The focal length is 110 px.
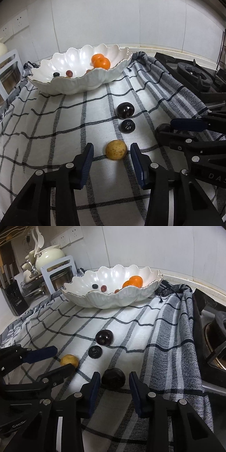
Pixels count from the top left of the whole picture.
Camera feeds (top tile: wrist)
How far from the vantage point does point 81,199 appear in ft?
0.30

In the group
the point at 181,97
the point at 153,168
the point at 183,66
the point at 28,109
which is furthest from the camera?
the point at 183,66

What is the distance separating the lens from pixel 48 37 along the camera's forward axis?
28.4 centimetres

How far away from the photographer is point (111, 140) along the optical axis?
0.490 ft

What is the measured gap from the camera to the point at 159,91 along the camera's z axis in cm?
20.4

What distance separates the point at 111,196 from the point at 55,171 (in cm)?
7.2

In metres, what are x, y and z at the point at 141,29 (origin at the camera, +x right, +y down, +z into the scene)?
(0.116, -0.344, 0.332)

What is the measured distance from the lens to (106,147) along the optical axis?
4.94 inches

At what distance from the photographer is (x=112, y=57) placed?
1.039 ft

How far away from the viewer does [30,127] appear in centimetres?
16.7

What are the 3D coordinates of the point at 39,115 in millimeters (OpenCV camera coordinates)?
(-158, 3, 191)

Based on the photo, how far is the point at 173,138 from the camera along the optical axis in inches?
4.18

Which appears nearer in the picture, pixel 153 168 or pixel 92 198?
pixel 153 168

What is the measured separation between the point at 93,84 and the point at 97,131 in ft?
0.30

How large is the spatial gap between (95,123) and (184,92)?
0.571 feet

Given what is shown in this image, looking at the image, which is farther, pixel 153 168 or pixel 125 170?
pixel 125 170

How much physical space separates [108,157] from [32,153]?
12.7 centimetres
